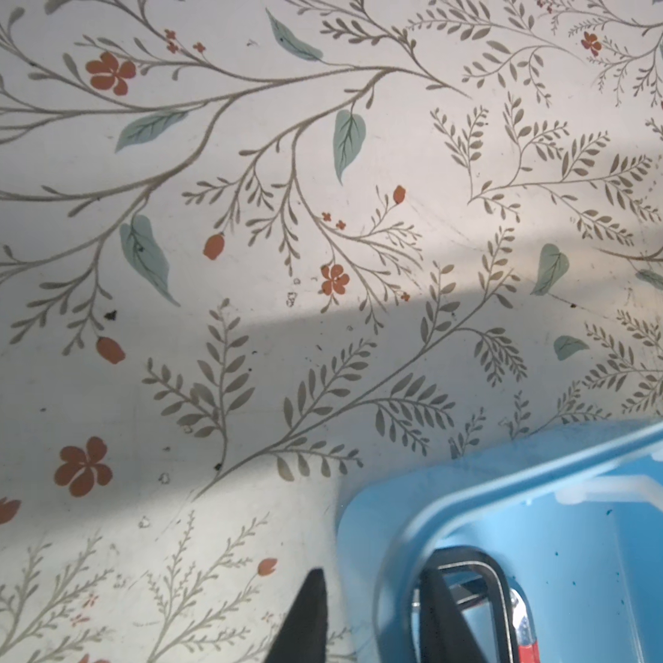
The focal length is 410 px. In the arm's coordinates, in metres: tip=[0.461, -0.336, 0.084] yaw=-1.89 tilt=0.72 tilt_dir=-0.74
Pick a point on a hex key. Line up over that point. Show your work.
Hex key: pixel (495, 580)
Going straight down, the gripper lands at: (367, 595)
Error right in the image ≈ 0.069 m
Error up in the image ≈ -0.018 m (measured in the arm's xy plane; from this camera angle, the point appears above the landing spot)
Image right, in the arm's axes = (cos(yaw), sin(yaw)) = (cos(-1.89), sin(-1.89)) = (-0.314, -0.949)
Image up, in the arm's axes = (-sin(yaw), cos(yaw)) = (0.949, -0.314)
Move = error right · image right + error up · image up = 0.069 · (-0.314, -0.949) + (-0.018) · (0.949, -0.314) = (-0.039, -0.060) m
Goal = tip + move = (0.461, -0.336) + (-0.039, -0.060) = (0.422, -0.396) m
Length of the move = √((-0.039)² + (-0.060)²) = 0.072 m
Lined up to begin with (within 0.02 m)? 0.072 ≥ 0.02, so no
